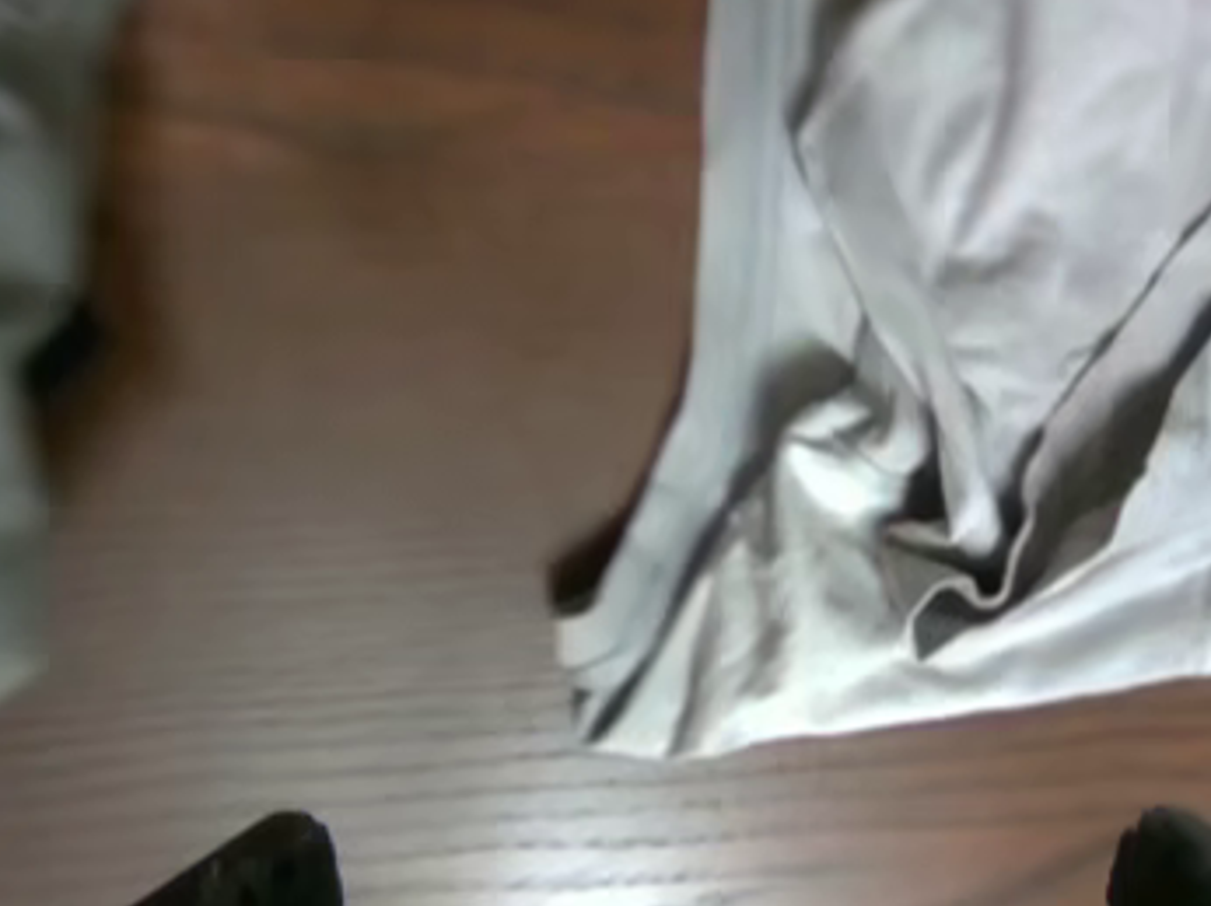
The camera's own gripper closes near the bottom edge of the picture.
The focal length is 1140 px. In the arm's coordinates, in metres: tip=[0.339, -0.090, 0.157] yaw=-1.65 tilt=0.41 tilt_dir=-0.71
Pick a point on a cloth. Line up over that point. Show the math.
Cloth: at (1205, 173)
Going straight down, the gripper lands at: (534, 518)
Gap right in the picture ≈ 0.164 m
Gap up in the picture ≈ 0.083 m
Picture right, in the arm's axes = (cos(yaw), sin(yaw)) = (cos(-1.65), sin(-1.65)) = (-0.079, -0.997)
Picture up, in the arm's axes = (-sin(yaw), cos(yaw)) = (0.997, -0.079)
Move = gap right × picture right + gap up × picture up = 0.164 × (-0.079, -0.997) + 0.083 × (0.997, -0.079) = (0.070, -0.170) m
Target = tip + move = (0.339, -0.090) + (0.070, -0.170) = (0.409, -0.260) m
Length of the move = √(0.070² + (-0.170)²) = 0.184 m
Lined up to begin with (within 0.02 m)? 0.184 ≥ 0.02, so no
